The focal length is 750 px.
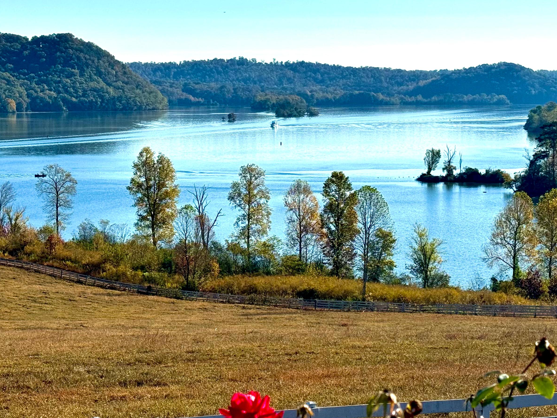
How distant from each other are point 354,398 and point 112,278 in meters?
36.0

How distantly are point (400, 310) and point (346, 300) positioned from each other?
3.66 m

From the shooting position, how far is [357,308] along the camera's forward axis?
36973mm

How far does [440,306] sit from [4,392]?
84.6 ft

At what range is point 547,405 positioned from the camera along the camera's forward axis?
11.5m

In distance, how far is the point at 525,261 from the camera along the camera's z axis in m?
58.1

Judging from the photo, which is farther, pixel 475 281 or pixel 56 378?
pixel 475 281

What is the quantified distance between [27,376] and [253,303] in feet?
75.4

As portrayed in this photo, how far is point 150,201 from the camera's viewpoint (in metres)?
64.4

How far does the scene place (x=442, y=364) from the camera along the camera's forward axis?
16084 mm

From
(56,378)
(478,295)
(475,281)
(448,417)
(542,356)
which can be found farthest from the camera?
(475,281)

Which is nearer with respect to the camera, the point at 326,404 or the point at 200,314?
the point at 326,404

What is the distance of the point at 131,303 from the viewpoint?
36862mm

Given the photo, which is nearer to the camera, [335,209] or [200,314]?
[200,314]

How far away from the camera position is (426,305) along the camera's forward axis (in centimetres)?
3687

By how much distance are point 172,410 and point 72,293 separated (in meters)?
28.2

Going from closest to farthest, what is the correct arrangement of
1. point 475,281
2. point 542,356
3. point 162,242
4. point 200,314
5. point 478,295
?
point 542,356
point 200,314
point 478,295
point 475,281
point 162,242

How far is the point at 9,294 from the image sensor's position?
37183mm

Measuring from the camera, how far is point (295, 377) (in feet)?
47.6

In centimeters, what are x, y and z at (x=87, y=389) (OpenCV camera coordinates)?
(-355, 336, 1399)

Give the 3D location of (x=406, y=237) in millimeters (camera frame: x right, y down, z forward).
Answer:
(11380, 2534, 66858)

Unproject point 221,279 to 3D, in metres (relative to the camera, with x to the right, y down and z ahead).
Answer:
(-3.58, 4.39, 47.02)

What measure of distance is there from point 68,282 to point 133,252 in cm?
780
